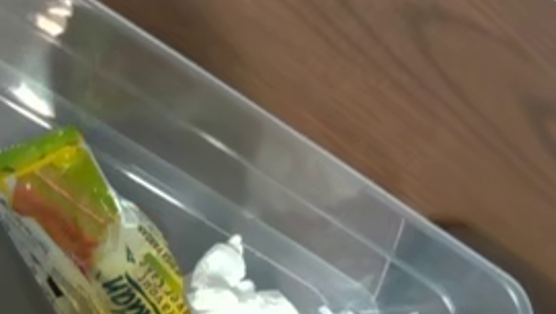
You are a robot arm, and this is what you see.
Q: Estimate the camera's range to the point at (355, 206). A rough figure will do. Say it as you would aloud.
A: twenty-eight centimetres
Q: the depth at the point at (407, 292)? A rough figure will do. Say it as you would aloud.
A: thirty-two centimetres
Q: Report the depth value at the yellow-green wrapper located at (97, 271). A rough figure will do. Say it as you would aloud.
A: twenty-seven centimetres
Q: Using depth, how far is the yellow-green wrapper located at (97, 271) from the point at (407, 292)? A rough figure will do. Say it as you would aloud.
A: fourteen centimetres
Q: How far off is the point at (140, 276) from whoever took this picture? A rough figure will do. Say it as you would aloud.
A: twenty-eight centimetres
